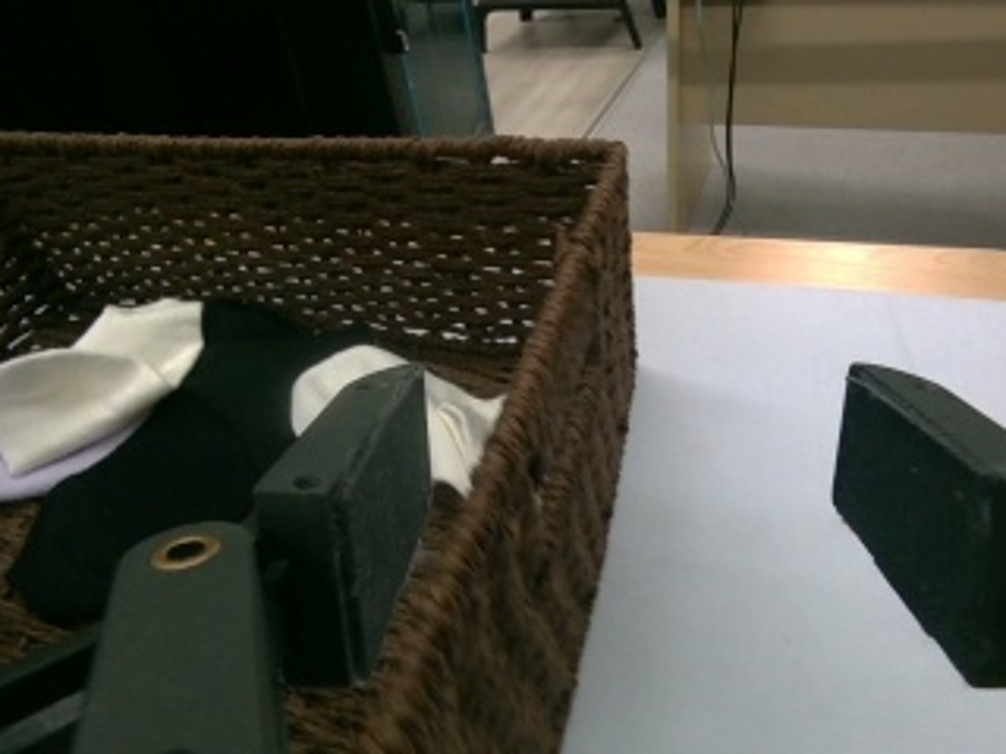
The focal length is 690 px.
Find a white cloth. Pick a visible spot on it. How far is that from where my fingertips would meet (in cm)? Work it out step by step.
Where the fingertips would meet: at (634, 416), depth ≈ 11.2 cm
White cloth: at (61, 397), depth ≈ 31.5 cm
Ahead = object depth - fingertip depth = 31.5 - 11.2 = 20.3 cm
Right of the fingertips ≈ -24.9 cm
Down from the fingertips ≈ 0.3 cm
Total distance = sqrt(ahead^2 + right^2 + down^2) = sqrt(20.3^2 + (-24.9)^2 + 0.3^2) = 32.1 cm
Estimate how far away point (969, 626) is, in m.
0.072
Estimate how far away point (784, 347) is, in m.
0.362
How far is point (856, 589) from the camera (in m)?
0.253
